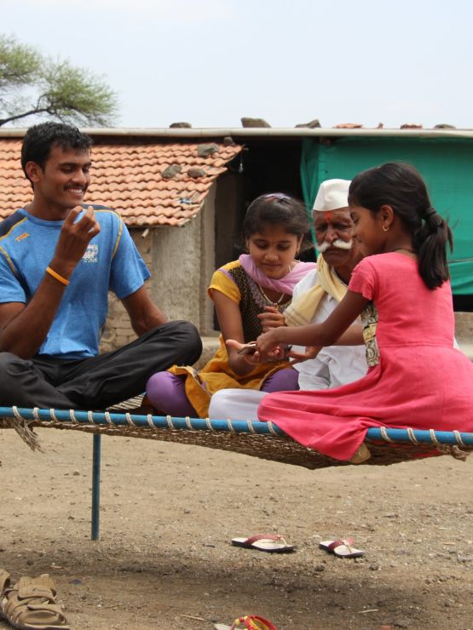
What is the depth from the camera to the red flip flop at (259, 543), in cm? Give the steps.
Edges: (231, 544), (294, 545)
Real span parallel to the image plane ≈ 28.0 cm
Span in the image = √((294 − 231)² + (545 − 544)²) = 63 px
Focal length ≈ 1000 px
Depth = focal length × real span / span in the image = 1000 × 28.0 / 63 = 444.4 cm
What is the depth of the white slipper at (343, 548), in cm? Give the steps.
Edges: (318, 547), (362, 550)
Real span parallel to the image plane ≈ 18.7 cm
Span in the image = √((362 − 318)² + (550 − 547)²) = 44 px
Depth = focal length × real span / span in the image = 1000 × 18.7 / 44 = 425.0 cm
